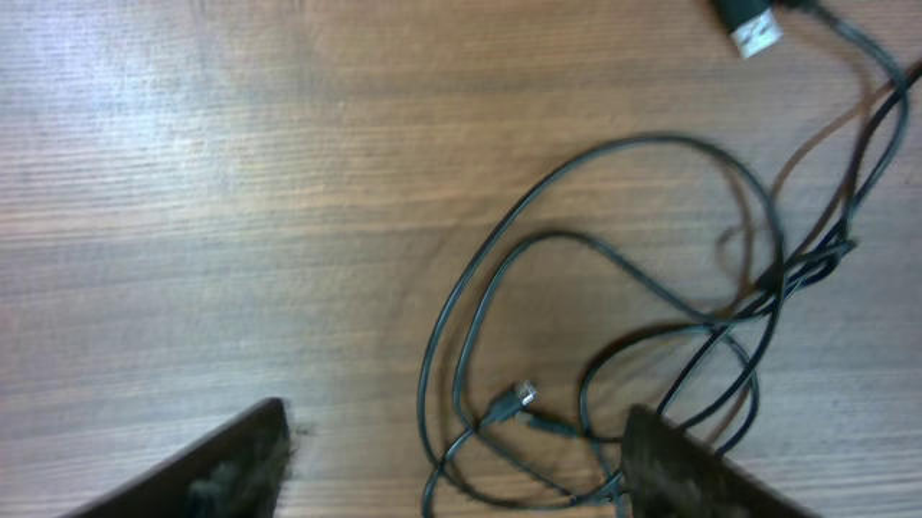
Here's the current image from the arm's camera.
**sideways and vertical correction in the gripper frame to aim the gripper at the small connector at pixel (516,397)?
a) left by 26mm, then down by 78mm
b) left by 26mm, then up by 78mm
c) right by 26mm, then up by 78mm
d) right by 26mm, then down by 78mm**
d)

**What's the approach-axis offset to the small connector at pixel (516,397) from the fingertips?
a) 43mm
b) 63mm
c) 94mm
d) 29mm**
c)

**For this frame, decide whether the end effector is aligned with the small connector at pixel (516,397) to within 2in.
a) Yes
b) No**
b)

